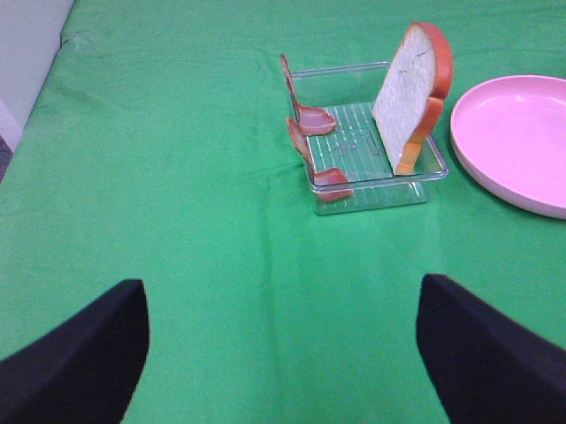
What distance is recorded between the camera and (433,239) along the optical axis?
422 millimetres

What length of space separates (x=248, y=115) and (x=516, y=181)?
0.316 metres

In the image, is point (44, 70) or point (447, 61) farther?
point (44, 70)

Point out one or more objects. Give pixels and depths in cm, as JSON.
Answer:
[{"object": "bacon", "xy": [305, 116], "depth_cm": 54.0}]

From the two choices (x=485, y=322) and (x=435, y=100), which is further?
(x=435, y=100)

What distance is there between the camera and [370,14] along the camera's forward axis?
0.709m

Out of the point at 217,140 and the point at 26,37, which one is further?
the point at 26,37

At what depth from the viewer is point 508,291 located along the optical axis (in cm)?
38.5

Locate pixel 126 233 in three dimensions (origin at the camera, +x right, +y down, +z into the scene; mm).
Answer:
(-156, 41, 440)

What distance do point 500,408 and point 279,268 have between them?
0.329m

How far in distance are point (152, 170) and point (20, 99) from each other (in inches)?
8.41

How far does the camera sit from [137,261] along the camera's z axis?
0.418m

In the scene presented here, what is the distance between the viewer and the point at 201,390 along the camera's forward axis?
33.9cm

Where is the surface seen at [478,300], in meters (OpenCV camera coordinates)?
(0.044, 0.024, 0.099)

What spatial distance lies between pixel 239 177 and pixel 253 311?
16.1cm

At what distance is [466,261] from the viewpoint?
0.405 metres

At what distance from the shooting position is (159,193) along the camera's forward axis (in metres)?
0.473

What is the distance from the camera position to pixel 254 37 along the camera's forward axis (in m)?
0.677
